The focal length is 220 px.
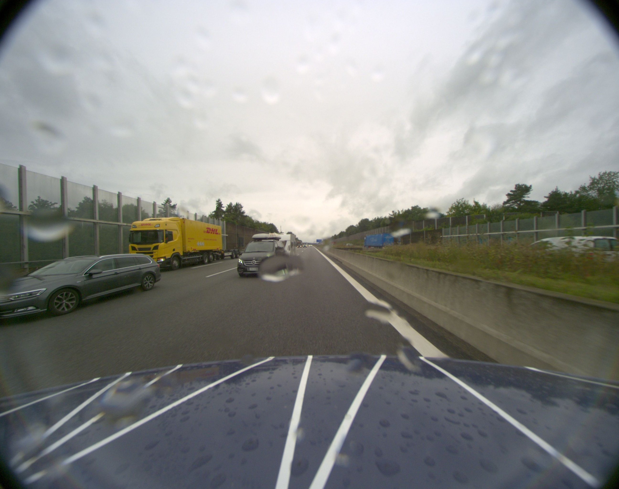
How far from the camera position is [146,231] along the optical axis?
14.8 metres

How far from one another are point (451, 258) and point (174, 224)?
57.0ft

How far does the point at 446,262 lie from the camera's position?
22.2 feet

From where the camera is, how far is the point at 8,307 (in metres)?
4.91

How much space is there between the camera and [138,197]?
1996 centimetres

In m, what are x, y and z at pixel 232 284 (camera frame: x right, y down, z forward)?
(-3.49, 1.64, 9.65)

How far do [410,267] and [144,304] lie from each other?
26.5 feet

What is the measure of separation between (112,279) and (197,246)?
12871 millimetres

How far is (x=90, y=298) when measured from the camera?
6152 millimetres

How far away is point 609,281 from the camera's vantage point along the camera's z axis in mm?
3369

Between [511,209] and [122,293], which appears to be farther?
[511,209]

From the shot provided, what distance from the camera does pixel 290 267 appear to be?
15403mm

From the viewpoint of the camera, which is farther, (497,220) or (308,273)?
(497,220)

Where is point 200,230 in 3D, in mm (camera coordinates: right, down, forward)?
(-9970, -1481, 19695)

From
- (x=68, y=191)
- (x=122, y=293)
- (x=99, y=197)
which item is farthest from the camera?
(x=99, y=197)

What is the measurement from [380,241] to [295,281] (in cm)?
4354

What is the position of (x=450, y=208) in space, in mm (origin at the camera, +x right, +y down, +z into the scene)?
(43944, -12246, 68426)

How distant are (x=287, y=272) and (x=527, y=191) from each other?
76416mm

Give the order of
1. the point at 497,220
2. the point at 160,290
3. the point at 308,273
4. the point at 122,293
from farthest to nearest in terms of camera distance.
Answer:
the point at 497,220
the point at 308,273
the point at 160,290
the point at 122,293

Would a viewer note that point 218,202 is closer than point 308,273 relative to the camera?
No

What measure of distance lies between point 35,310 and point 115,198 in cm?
1683

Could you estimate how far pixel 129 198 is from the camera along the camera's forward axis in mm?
18894

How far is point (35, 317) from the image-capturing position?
504 cm
